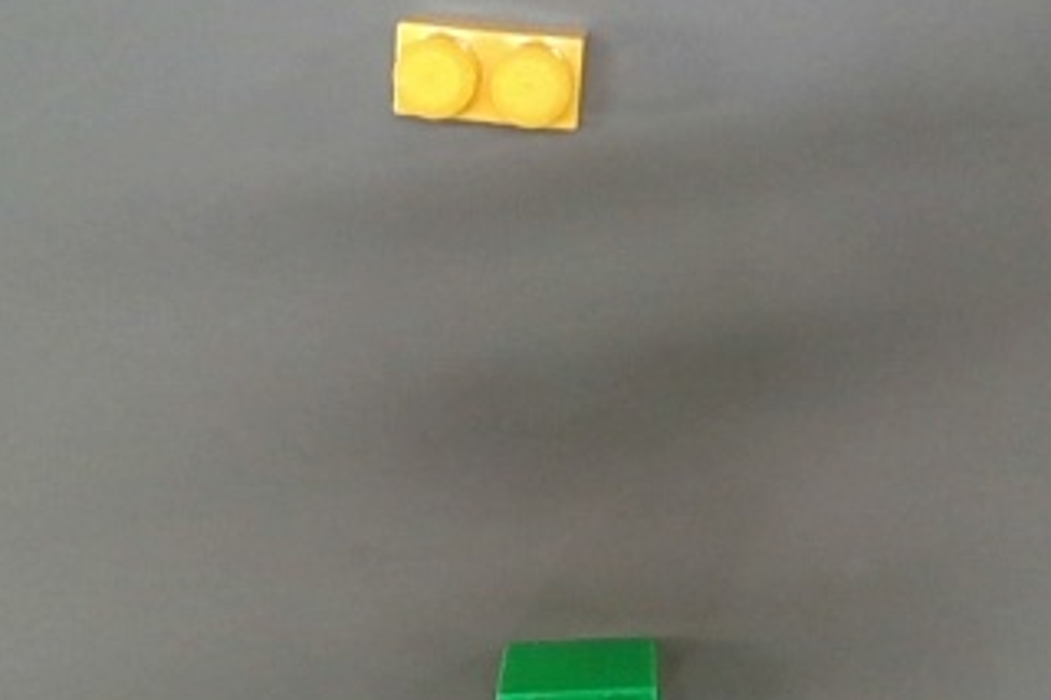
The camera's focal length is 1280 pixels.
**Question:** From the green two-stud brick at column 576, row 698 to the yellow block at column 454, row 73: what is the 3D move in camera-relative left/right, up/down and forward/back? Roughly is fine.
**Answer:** Left 37 mm, up 230 mm, back 75 mm

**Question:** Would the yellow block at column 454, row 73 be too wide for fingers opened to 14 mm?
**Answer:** Yes

